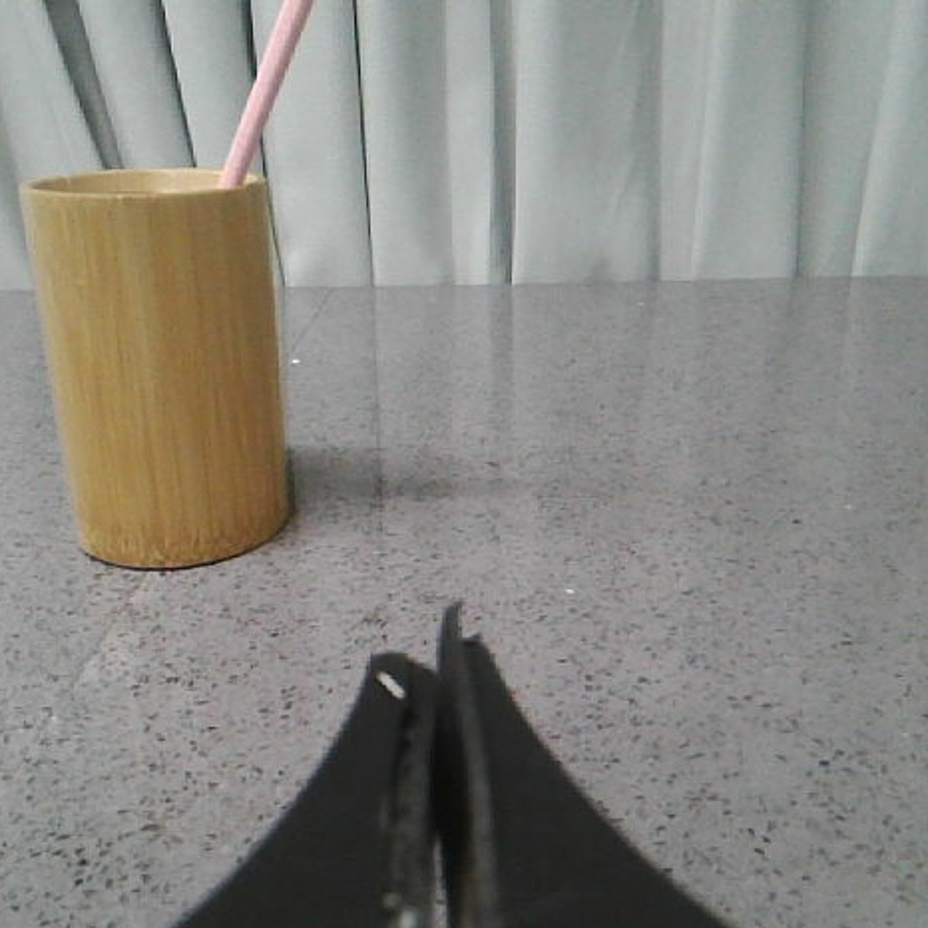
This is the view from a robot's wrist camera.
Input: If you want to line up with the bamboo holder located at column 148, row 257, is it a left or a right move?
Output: Left.
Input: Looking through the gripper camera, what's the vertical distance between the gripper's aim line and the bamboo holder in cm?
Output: Up: 2.1 cm.
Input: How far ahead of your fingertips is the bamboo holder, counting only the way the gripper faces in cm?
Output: 21.1 cm.
